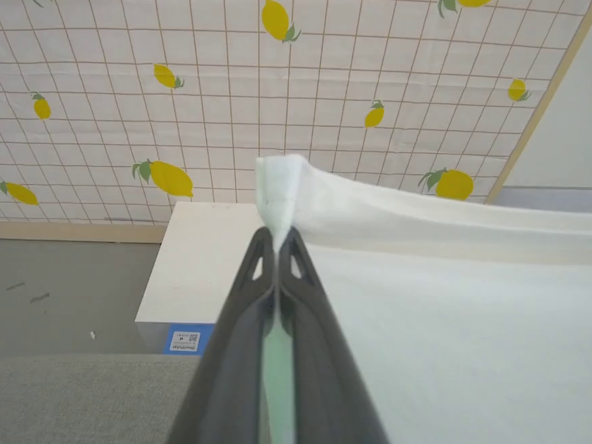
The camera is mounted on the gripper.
1. The white box @ 198,266 is how far from the camera? Roughly is fine. Reply in plain English.
The white box @ 198,266 sits about 597mm away.
2. What's the front-to-back distance from the point at 260,24 to the point at 61,202, relative to the camera? Roughly is fine. Reply in plain English.
I'd say 207mm.
3. Figure out whether the point at 192,110 or the point at 84,196 is nearer the camera. Reply in plain English.
Should be the point at 192,110.
4. In this picture, how far from the camera is the point at 448,94? Roughly is fine. Reply in plain English.
Roughly 590mm.
5. depth from camera for the point at 123,200
Roughly is fine. Reply in plain English.
Somewhere near 703mm.
